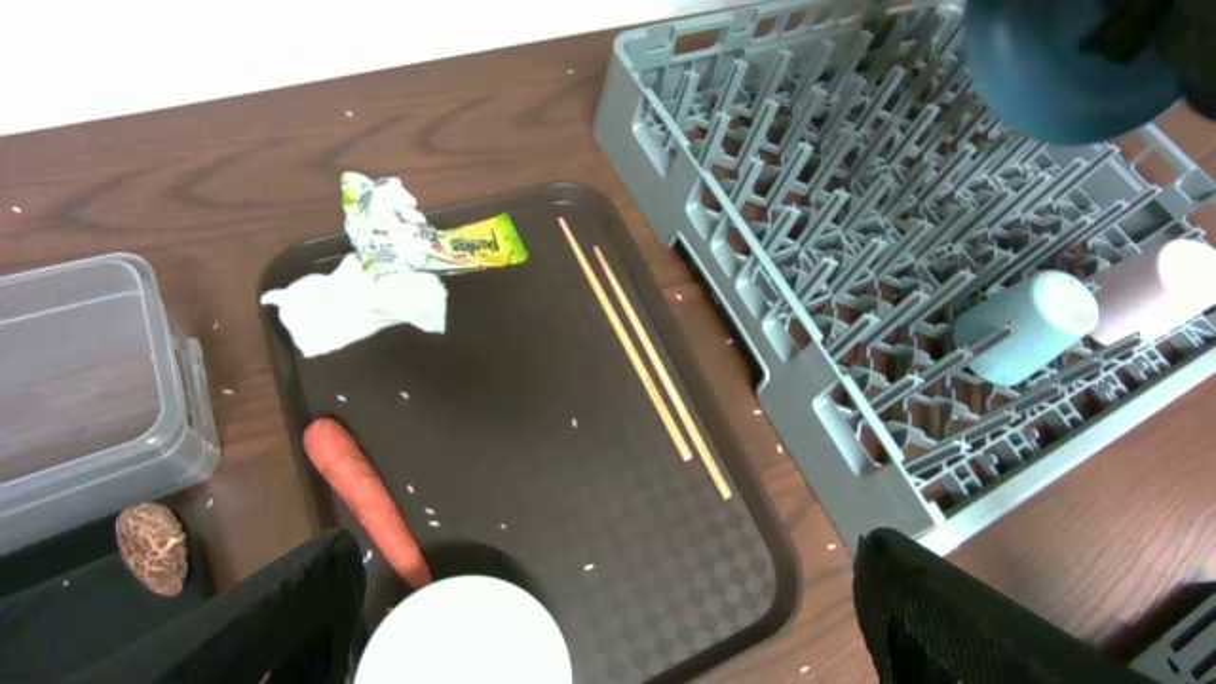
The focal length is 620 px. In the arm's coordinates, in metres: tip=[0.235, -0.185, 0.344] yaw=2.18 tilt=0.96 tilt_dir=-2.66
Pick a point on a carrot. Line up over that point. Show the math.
Carrot: at (335, 455)
Going straight down, the gripper lands at: (510, 645)
Error right in the image ≈ -0.124 m
Error up in the image ≈ 0.111 m
Image right, in the arm's axes = (cos(yaw), sin(yaw)) = (cos(2.18), sin(2.18)) = (-0.572, 0.820)
Image up, in the arm's axes = (-sin(yaw), cos(yaw)) = (-0.820, -0.572)
Move = error right × image right + error up × image up = -0.124 × (-0.572, 0.820) + 0.111 × (-0.820, -0.572) = (-0.020, -0.165) m
Goal = tip + move = (0.235, -0.185) + (-0.020, -0.165) = (0.215, -0.350) m
Distance to move = √((-0.020)² + (-0.165)²) = 0.166 m
Lined up to begin with (within 0.02 m)? 0.166 ≥ 0.02, so no
